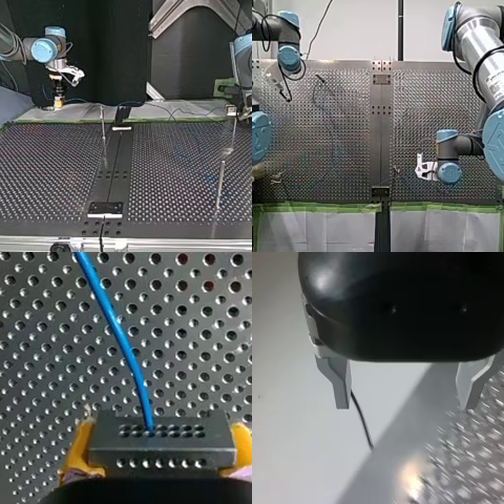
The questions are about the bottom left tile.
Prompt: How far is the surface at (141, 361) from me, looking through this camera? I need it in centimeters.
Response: About 34.9 cm from the camera.

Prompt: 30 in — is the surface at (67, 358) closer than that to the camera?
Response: yes

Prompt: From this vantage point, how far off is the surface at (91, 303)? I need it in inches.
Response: It's roughly 13.1 in from the lens.

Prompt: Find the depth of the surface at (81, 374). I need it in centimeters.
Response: Approximately 37.1 cm.

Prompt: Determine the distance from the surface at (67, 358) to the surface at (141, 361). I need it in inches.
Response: Somewhere around 2.6 in.

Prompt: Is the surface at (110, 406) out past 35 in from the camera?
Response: no

